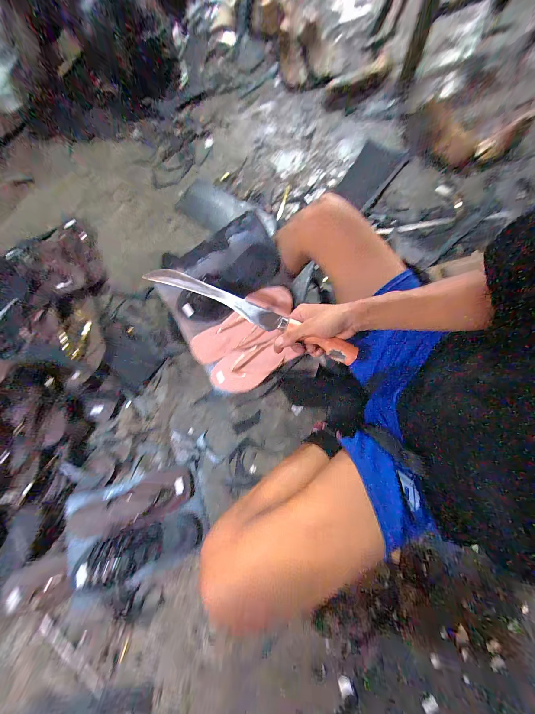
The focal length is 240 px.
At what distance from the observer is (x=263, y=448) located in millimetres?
552

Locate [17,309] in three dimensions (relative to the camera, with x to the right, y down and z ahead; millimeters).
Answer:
(-560, -106, 547)

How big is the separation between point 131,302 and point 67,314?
0.143m

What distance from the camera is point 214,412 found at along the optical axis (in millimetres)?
572

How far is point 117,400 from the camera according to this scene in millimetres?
598

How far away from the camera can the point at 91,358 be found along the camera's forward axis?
59.3 cm

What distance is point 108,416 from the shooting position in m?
0.587

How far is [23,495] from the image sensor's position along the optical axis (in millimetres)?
497

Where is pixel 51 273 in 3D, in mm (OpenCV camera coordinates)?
(-532, -207, 603)

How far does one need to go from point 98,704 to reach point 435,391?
2.613ft

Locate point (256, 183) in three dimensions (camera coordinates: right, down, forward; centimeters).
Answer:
(-3.6, -54.0, 76.4)

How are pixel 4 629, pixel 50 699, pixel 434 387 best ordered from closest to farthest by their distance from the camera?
pixel 434 387
pixel 50 699
pixel 4 629

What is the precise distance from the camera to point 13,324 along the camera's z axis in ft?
1.770

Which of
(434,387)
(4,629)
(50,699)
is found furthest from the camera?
(4,629)

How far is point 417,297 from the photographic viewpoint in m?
0.346

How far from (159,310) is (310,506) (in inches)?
22.13

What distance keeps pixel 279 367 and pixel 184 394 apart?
0.237 metres

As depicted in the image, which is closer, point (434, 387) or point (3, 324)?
point (434, 387)

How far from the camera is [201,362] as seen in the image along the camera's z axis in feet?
1.900

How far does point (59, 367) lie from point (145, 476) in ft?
1.048

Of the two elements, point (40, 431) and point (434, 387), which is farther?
point (40, 431)

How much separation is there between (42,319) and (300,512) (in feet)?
2.249

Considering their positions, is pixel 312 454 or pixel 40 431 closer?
pixel 312 454
